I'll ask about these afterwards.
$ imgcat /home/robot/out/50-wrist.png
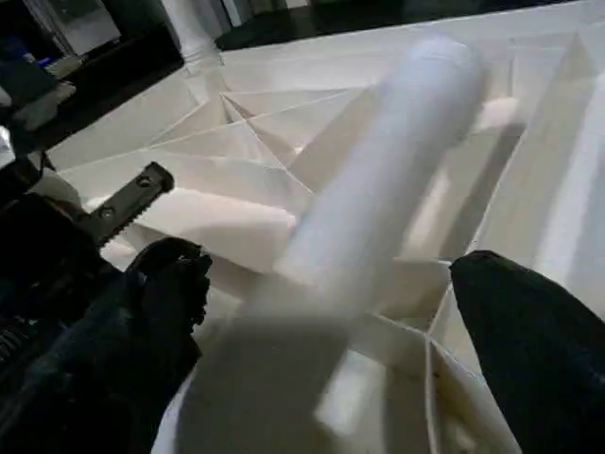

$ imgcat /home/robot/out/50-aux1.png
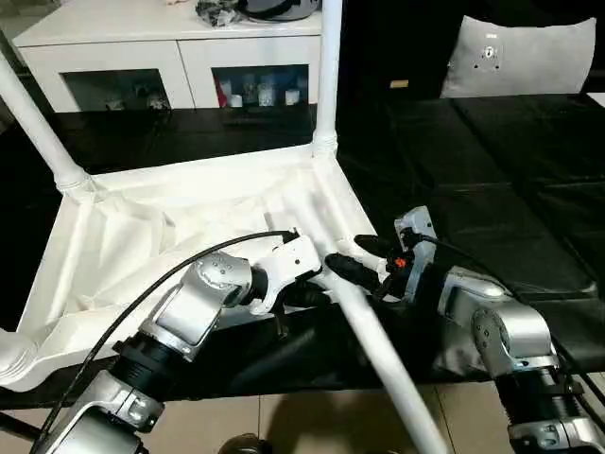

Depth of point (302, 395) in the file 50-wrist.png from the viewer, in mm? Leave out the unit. 155
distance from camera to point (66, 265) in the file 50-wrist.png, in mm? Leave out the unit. 160
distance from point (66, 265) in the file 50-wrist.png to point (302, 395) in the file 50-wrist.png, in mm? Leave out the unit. 116
